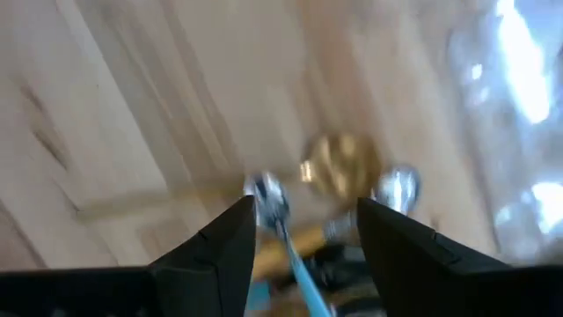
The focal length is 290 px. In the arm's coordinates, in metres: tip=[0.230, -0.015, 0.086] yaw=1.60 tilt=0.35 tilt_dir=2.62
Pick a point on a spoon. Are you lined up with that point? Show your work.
Spoon: at (262, 186)
Where the gripper would land: (275, 173)
Gap right in the image: about -0.010 m
Gap up in the image: about -0.008 m
Image right, in the arm's axes = (cos(yaw), sin(yaw)) = (cos(1.60), sin(1.60)) = (-0.029, 1.000)
Image up, in the arm's axes = (-sin(yaw), cos(yaw)) = (-1.000, -0.029)
Move = gap right * image right + gap up * image up = -0.010 * (-0.029, 1.000) + (-0.008) * (-1.000, -0.029) = (0.008, -0.010) m
Target = tip + move = (0.230, -0.015) + (0.008, -0.010) = (0.238, -0.025) m
Distance to move = sqrt(0.008^2 + (-0.010)^2) = 0.013 m
Lined up (within 0.02 m)? 0.013 < 0.02, so yes
